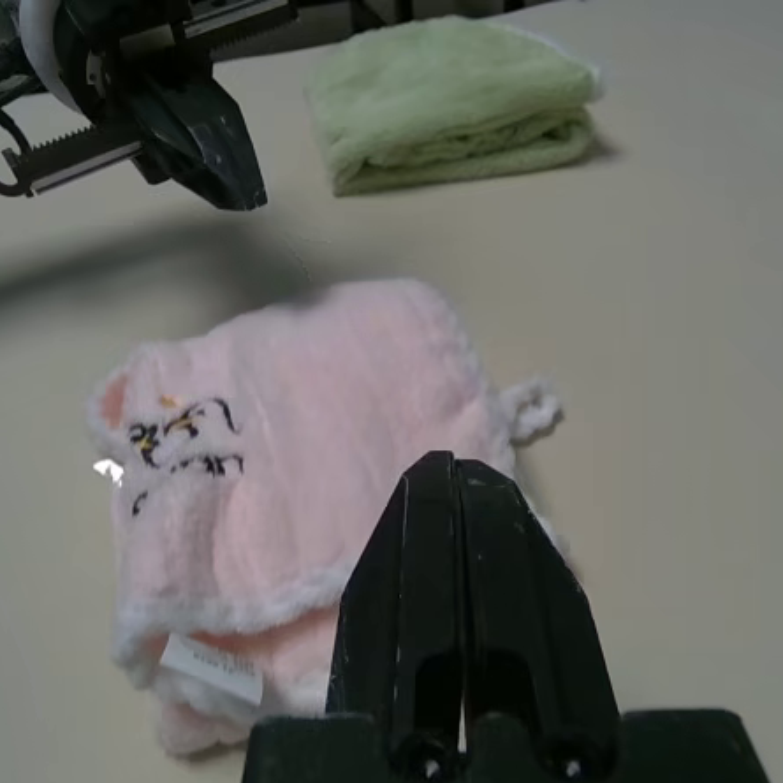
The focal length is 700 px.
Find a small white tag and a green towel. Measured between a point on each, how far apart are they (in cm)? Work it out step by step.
Small white tag: pixel (224, 669), depth ~ 17.8 cm
Green towel: pixel (451, 97), depth ~ 40.9 cm
Difference across the image ~ 27.0 cm
Depth difference = 40.9 - 17.8 = 23.1 cm
Straight-line distance = sqrt(difference across the image**2 + depth difference**2) = sqrt(27.0**2 + 23.1**2) = 35.5 cm
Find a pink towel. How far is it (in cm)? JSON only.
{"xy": [264, 435], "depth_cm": 22.5}
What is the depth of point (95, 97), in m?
0.265
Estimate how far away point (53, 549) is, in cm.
24.7
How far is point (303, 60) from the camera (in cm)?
61.6
